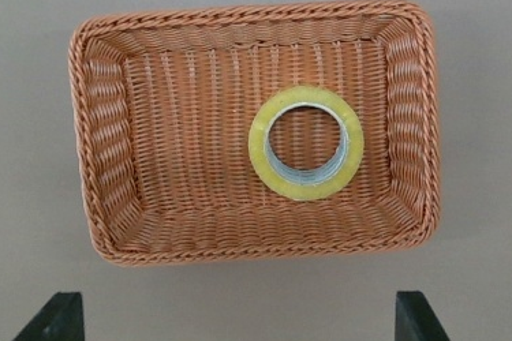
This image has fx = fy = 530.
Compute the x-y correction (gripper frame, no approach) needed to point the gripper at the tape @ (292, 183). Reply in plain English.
The sideways and vertical offset from the gripper's axis to the tape @ (292, 183) is 0.027 m to the right and 0.044 m down.
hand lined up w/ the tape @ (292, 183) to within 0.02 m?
no
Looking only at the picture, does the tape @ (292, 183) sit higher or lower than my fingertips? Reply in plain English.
The tape @ (292, 183) is higher in the picture.
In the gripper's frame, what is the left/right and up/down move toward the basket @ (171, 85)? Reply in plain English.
It's 0.097 m to the left and 0.048 m up.
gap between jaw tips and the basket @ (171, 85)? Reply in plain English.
approx 0.404 m
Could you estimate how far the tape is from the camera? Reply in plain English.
It's about 0.509 m away.
